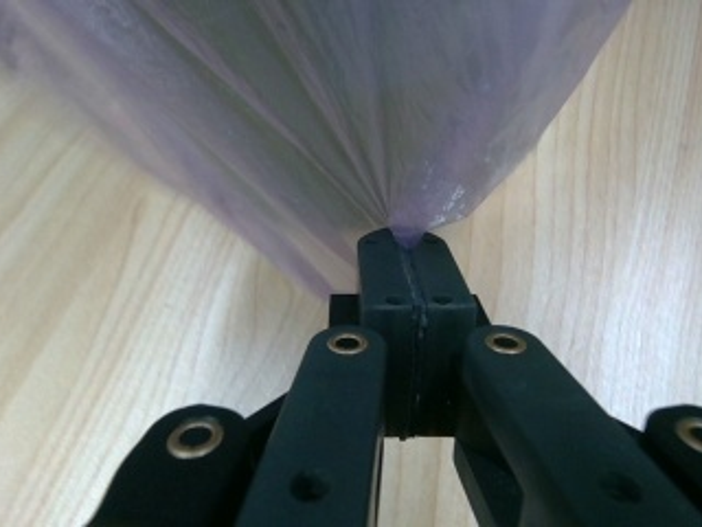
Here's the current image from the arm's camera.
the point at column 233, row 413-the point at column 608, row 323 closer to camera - the point at column 233, row 413
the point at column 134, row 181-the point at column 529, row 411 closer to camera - the point at column 529, row 411
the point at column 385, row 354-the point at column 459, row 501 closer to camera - the point at column 385, row 354
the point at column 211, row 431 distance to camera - 2.5 inches
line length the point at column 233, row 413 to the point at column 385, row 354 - 0.9 inches
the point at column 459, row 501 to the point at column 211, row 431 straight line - 3.7 inches
